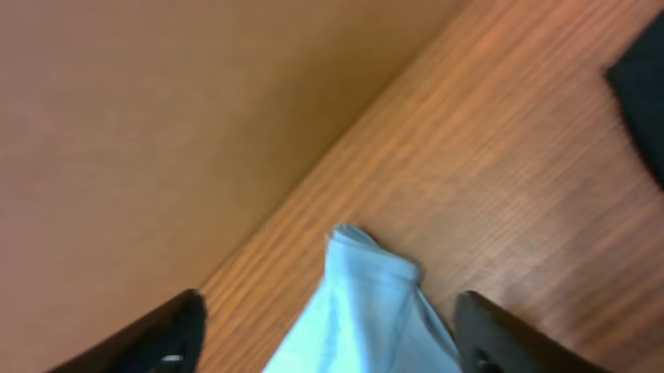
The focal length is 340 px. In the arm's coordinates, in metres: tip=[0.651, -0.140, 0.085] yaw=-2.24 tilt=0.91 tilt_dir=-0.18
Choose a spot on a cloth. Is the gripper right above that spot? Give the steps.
Cloth: at (369, 327)
Going straight down, the gripper lands at: (419, 308)
Offset right in the picture ≈ -0.025 m
Offset up in the picture ≈ -0.009 m
Picture right, in the arm's axes = (cos(yaw), sin(yaw)) = (cos(-2.24), sin(-2.24)) = (-0.620, -0.784)
Picture up, in the arm's axes = (-sin(yaw), cos(yaw)) = (0.784, -0.620)
Move = offset right × picture right + offset up × picture up = -0.025 × (-0.620, -0.784) + (-0.009) × (0.784, -0.620) = (0.008, 0.025) m
Target = tip + move = (0.651, -0.140) + (0.008, 0.025) = (0.659, -0.115) m
Length of the move = √(0.008² + 0.025²) = 0.026 m
Lined up (within 0.02 m)? 0.026 ≥ 0.02, so no
